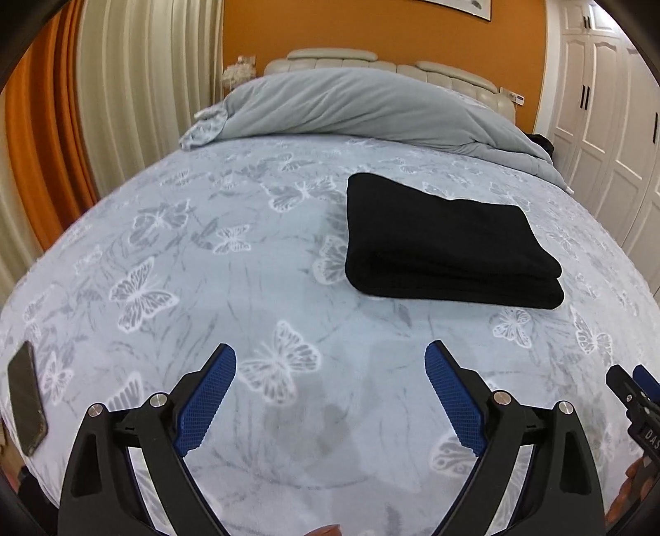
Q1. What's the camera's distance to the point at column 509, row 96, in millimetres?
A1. That's 1274 mm.

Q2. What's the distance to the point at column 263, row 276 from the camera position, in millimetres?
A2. The depth is 268 mm.

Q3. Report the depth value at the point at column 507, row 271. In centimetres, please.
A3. Roughly 22.2 cm from the viewpoint.

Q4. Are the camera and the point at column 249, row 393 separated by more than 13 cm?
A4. yes

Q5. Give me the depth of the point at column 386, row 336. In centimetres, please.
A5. About 22.1 cm.

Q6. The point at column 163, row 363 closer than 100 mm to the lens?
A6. no

